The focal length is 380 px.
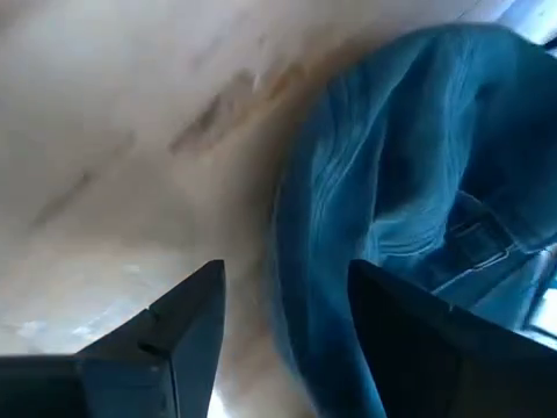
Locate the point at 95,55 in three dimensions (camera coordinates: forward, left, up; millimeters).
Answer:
(80, 40, 34)

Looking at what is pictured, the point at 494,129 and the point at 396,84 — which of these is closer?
the point at 396,84

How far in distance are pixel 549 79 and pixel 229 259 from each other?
0.152 meters

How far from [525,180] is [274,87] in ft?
0.421

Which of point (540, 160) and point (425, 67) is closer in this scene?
point (425, 67)

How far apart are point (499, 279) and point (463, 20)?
0.124 metres

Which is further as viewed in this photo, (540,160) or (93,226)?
(540,160)

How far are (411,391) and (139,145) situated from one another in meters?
0.082

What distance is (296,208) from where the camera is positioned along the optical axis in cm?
12.8

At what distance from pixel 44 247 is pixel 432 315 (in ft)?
0.279

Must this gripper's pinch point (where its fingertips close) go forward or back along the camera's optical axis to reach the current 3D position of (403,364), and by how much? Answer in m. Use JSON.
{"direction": "back", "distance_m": 0.032}

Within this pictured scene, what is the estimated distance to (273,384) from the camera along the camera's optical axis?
0.162 metres

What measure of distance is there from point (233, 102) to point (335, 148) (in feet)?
0.137

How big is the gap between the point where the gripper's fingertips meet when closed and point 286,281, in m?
0.024

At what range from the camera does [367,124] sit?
0.138 m

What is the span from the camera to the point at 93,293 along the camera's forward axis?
0.095 meters

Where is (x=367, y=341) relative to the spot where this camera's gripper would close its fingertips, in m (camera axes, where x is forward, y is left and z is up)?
(-0.016, -0.017, -0.014)

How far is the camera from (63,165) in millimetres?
82

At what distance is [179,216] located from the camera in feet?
0.349

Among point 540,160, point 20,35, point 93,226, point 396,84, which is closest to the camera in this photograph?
point 20,35

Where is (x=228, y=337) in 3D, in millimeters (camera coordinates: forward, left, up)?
(134, 18, -46)

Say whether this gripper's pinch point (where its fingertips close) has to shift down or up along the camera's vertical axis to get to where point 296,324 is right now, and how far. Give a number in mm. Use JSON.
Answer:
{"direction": "down", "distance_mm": 23}

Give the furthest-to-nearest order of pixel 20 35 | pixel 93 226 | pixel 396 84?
1. pixel 396 84
2. pixel 93 226
3. pixel 20 35

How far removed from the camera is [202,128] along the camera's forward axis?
0.104 meters

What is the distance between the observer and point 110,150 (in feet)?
0.290

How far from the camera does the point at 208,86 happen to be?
0.101 metres

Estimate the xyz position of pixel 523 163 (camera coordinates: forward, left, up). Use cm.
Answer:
(17.5, -11.0, 2.1)
